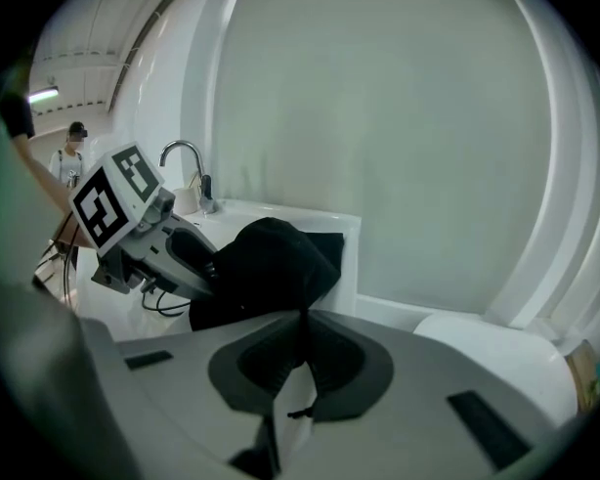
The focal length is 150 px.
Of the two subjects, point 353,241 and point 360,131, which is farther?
point 360,131

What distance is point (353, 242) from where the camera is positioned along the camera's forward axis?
321 mm

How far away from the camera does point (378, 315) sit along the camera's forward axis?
0.55 m

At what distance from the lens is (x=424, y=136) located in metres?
0.31

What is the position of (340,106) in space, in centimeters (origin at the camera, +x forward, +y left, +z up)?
(37.0, -13.1, 43.6)

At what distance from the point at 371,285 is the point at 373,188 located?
0.40 m

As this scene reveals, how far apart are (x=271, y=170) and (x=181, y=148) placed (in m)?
0.45

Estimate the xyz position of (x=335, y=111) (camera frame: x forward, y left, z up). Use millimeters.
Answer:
(384, -116, 420)

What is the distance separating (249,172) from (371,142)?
0.49m

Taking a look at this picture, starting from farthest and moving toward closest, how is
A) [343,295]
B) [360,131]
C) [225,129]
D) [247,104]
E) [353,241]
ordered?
[225,129], [247,104], [360,131], [353,241], [343,295]

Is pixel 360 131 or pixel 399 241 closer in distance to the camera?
pixel 360 131

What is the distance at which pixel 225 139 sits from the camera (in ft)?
1.86

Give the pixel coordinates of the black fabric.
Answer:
(270, 263)

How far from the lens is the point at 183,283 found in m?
0.13

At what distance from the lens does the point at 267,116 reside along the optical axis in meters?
0.47

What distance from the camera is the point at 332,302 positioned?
0.18m

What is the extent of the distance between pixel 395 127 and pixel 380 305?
67.9 cm

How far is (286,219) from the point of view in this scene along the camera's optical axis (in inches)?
16.71
